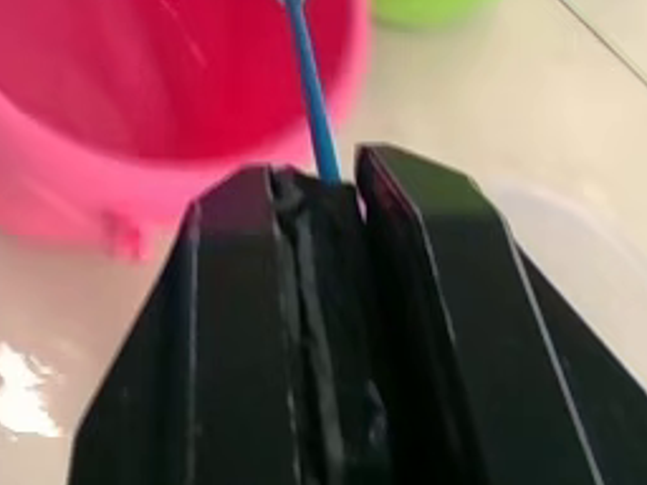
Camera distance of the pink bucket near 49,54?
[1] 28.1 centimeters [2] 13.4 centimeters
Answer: 1
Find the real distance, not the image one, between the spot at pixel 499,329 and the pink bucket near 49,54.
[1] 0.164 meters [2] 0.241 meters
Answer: 2
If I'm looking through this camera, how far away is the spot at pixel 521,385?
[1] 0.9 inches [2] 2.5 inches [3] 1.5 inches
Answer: 2
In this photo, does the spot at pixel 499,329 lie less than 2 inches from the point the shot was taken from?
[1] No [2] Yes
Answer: 1
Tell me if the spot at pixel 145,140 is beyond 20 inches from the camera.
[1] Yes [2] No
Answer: 2
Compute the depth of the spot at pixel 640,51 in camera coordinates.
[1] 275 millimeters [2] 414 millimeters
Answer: 2
